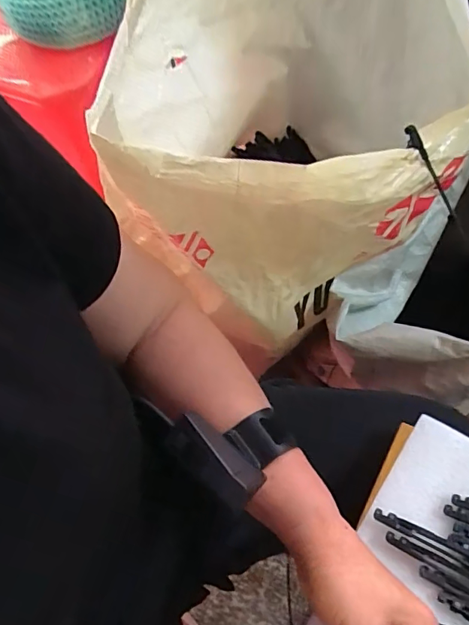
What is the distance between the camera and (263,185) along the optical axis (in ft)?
1.104

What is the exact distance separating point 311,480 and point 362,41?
542 mm

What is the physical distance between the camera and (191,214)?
372 mm

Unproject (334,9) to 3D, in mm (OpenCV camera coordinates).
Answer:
(119, -340, 625)

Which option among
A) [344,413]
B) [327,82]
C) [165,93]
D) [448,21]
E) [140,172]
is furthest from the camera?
[327,82]

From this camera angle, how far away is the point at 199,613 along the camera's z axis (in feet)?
2.335

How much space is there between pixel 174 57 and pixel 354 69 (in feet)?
0.770

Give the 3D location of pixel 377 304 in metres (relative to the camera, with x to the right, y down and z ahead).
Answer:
(0.184, -0.005, 0.606)

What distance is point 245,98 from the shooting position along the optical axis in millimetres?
689

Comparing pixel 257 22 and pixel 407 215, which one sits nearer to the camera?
pixel 407 215

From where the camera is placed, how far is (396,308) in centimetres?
65.0

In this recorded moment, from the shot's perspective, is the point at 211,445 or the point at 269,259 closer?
the point at 211,445

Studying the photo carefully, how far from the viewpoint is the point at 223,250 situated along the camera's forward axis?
415 millimetres

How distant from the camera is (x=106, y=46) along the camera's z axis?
73.3 centimetres

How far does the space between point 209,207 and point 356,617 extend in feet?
0.941

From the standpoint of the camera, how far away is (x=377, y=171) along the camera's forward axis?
14.89 inches

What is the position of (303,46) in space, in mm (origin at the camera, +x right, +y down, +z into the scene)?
(90, -323, 671)

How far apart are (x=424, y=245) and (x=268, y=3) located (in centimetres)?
33.4

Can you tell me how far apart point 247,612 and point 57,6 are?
908mm

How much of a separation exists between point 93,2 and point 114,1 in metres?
0.027

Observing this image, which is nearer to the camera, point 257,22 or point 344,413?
point 344,413

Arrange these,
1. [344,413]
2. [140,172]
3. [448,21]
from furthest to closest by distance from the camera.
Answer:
[448,21] → [344,413] → [140,172]

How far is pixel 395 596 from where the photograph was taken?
0.792ft
